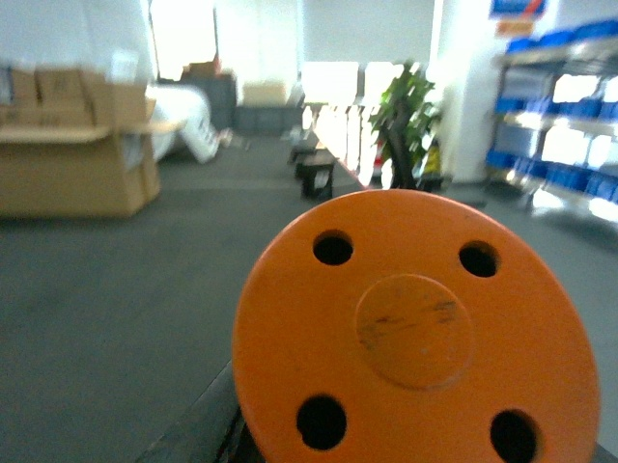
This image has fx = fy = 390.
Prompt: How far is the spot at pixel (293, 288) from me, looking through this camera?
Response: 2.8 inches

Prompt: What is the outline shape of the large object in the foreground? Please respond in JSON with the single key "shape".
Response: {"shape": "round"}

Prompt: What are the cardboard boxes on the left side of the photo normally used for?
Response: They are normally used for storing and transporting goods.

Prompt: Tell me how far into the scene the orange cap at (415, 338) sits, measured from the camera.
Response: 2.6 inches

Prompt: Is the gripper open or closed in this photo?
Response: This cannot be clearly determined.

